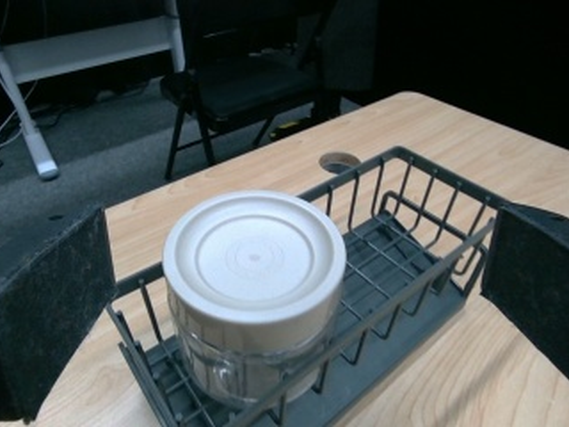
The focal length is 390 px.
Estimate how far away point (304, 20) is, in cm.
125.4
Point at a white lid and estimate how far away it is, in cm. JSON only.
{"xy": [255, 248], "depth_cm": 17.4}
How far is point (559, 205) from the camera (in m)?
0.398
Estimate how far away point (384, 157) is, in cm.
28.4
